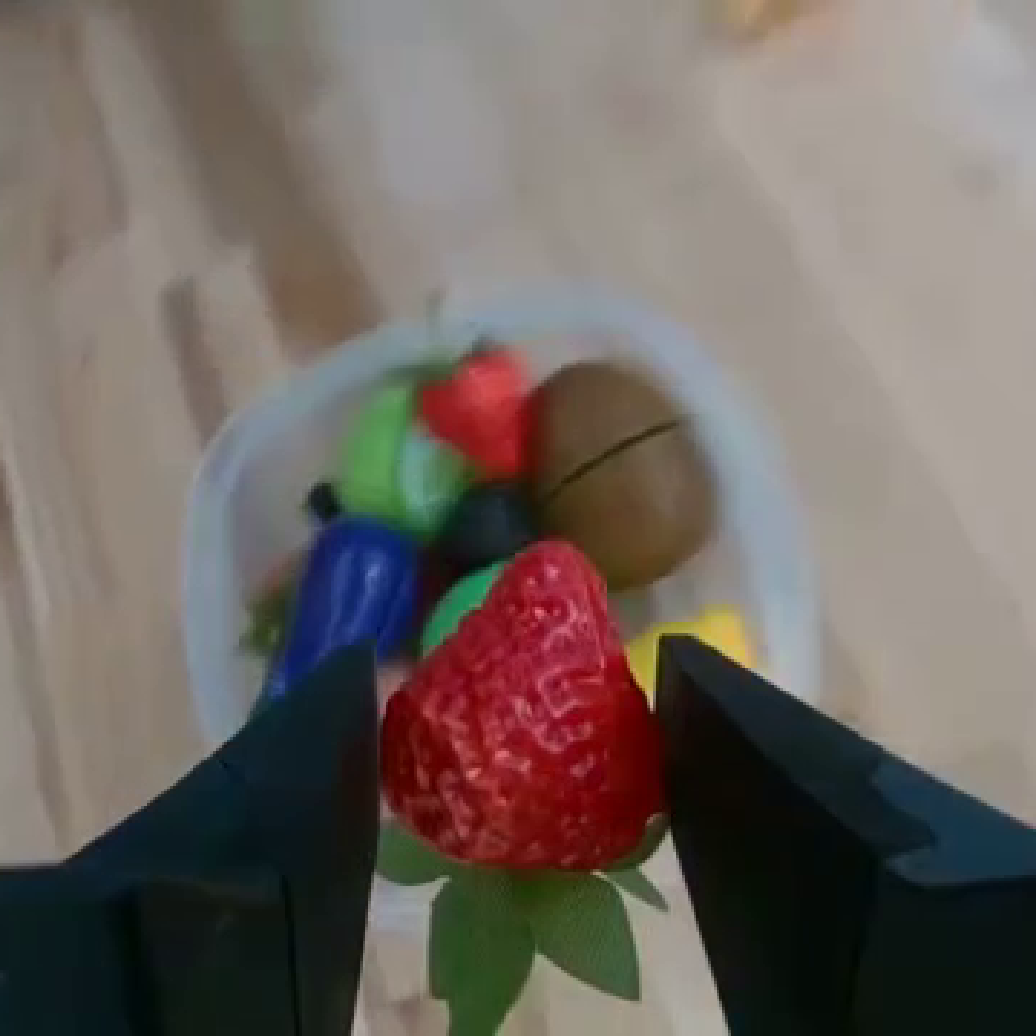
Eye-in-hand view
[request] I'm curious how wide the red strawberry at pixel [522, 735] is. Use cm. Tell me briefly.
[reply] Roughly 2.9 centimetres.
